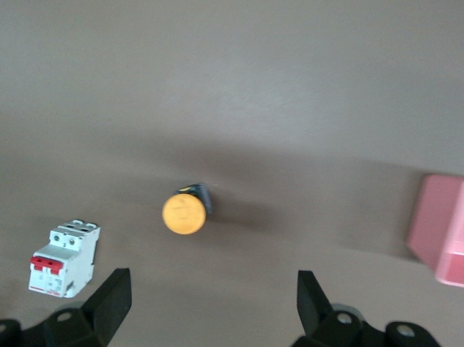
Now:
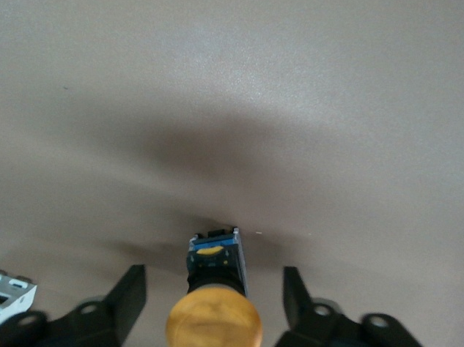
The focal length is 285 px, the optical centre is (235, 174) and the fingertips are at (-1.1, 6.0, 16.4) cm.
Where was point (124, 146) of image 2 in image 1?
[144, 157]
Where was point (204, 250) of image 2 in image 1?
[182, 190]
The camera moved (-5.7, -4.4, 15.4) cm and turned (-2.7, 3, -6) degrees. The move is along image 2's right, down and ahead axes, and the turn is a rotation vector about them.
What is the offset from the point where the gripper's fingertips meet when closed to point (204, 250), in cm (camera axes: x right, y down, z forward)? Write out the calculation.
Same point in image 1: (182, 190)
Lens distortion: small
Corrected for the turn = (182, 190) rotated by (2.7, -3, 6) degrees = (166, 170)
Parallax in y = 170 − 250 = -80 px
Pixels from centre = 170 − 174 = -4 px
Depth = (focal length × move down − pixels from centre × move ahead) ÷ parallax = (285 × (-4.4) − (-4) × 15.4) ÷ (-80) = (-1254 − (-61.6)) ÷ (-80) = -1192.4 ÷ (-80) = 14.9 cm
Right of the camera = (x − centre x) × depth ÷ focal length = (204 − 235) × 14.9 ÷ 285 = -1.6 cm
Down from the camera = (y − centre y) × depth ÷ focal length = (250 − 174) × 14.9 ÷ 285 = 4.0 cm
From the fingertips = (right, down, depth) − fingertips = (-1.6, 4.0, 14.9) − (-1.1, 6.0, 16.4) = (-0.5, -2.0, -1.5) cm
Between the fingers? no
